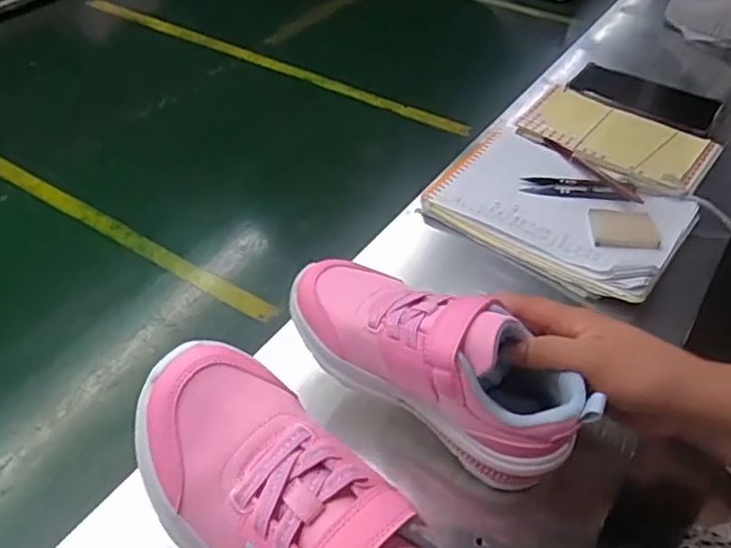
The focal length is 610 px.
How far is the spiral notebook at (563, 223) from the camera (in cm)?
57.8
